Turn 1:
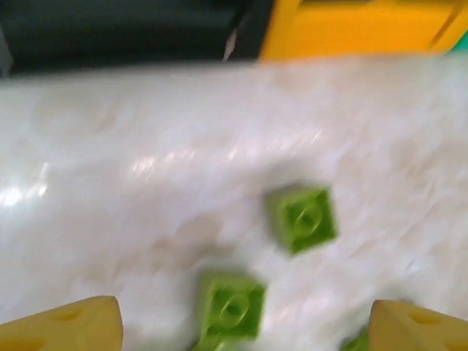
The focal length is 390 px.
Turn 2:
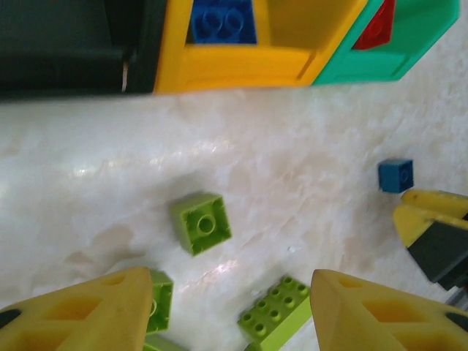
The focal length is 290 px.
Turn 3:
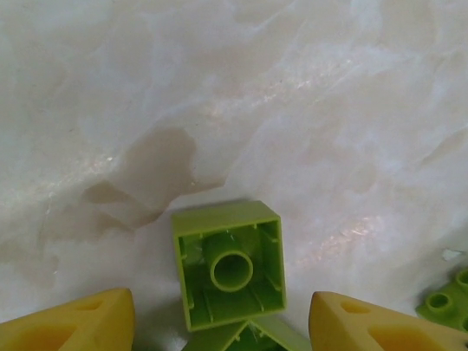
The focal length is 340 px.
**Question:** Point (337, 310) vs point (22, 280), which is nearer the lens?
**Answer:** point (337, 310)

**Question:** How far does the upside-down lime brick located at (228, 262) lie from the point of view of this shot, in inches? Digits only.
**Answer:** 4.3

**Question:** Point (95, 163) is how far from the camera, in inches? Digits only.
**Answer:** 4.3

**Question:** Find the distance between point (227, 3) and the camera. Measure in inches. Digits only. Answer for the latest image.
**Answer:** 4.3

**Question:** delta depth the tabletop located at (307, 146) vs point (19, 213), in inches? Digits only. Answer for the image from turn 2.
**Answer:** 4.2

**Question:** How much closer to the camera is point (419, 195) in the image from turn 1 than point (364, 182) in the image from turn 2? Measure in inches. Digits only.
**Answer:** 2.0

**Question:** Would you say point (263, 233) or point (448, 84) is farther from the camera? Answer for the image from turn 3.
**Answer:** point (448, 84)

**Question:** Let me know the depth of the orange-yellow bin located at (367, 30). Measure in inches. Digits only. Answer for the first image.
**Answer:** 7.5

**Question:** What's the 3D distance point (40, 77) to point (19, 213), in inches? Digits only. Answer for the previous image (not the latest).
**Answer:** 3.0

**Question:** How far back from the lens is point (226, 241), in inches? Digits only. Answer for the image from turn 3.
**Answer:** 4.2

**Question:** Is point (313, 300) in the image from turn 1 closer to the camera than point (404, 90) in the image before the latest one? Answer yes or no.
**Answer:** yes

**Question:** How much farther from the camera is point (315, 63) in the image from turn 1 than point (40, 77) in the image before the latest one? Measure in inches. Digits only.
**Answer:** 4.1

